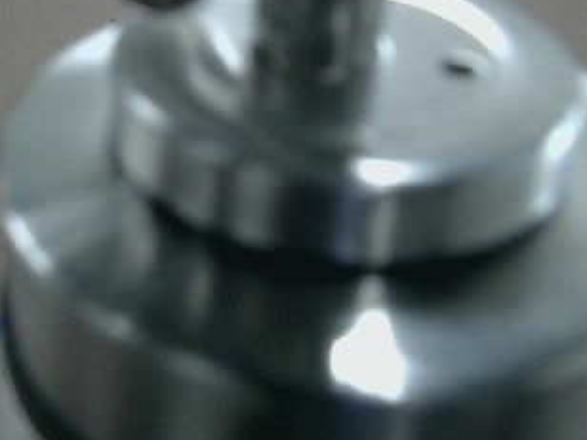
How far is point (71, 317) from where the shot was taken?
0.130 m

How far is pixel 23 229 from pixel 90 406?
0.031 meters

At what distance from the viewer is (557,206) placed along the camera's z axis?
0.159 metres

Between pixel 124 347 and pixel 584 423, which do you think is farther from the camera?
pixel 584 423

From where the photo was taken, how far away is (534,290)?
0.147m

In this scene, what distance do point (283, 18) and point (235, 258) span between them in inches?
1.38

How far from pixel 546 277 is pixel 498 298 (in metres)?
0.014

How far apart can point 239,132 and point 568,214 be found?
74 millimetres

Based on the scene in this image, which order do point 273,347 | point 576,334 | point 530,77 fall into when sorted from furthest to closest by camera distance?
1. point 530,77
2. point 576,334
3. point 273,347

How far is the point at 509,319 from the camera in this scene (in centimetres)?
14.1

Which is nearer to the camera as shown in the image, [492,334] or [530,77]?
[492,334]

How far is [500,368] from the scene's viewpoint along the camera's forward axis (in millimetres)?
135

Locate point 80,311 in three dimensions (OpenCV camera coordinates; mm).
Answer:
(-32, 14, 129)

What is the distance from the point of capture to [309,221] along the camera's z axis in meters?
0.126

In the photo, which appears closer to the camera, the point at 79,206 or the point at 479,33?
the point at 79,206

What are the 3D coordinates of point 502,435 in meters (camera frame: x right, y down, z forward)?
(0.032, 0.033, 0.139)

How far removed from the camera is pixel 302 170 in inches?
4.92

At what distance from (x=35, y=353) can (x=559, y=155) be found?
9.5cm

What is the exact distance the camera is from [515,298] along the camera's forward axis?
5.64 inches

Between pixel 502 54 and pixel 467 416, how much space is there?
2.71 inches

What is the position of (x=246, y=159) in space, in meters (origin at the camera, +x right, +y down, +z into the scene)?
(-0.007, -0.009, 0.125)

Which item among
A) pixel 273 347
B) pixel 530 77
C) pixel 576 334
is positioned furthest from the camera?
pixel 530 77

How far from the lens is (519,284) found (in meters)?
0.145
